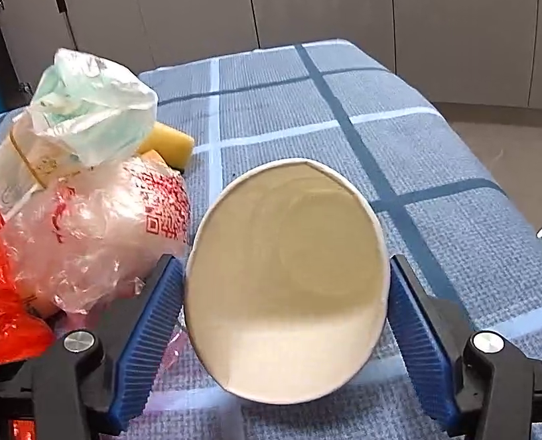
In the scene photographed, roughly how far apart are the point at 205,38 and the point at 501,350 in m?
1.348

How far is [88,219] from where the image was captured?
0.166 m

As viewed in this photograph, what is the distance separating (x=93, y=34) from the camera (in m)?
1.361

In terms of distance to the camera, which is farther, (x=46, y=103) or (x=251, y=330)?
(x=46, y=103)

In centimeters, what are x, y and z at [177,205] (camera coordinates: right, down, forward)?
(-4.8, -0.7, 20.6)

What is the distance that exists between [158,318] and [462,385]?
2.83 inches

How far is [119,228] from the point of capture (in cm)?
17.3

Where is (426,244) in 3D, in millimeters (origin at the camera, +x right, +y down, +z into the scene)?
(82, 15, 207)

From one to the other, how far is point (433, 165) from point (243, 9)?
3.549 ft

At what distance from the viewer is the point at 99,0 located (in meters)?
1.248

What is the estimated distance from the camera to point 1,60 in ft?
5.242

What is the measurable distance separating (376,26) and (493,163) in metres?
0.511

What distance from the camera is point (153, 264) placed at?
187 millimetres

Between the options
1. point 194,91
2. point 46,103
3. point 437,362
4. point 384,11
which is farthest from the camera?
point 384,11

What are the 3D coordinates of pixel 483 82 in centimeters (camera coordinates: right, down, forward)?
(62.9, -38.8, 104.1)

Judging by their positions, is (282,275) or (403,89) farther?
(403,89)

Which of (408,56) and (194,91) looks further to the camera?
(408,56)

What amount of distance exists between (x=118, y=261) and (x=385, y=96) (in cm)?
26.8

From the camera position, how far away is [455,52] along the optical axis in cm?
101.2

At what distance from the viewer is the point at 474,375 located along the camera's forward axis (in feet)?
0.236

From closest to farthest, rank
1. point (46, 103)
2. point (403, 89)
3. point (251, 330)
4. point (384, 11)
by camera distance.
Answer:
point (251, 330) → point (46, 103) → point (403, 89) → point (384, 11)

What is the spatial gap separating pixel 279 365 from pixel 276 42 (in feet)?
3.952

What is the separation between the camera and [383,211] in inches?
9.19
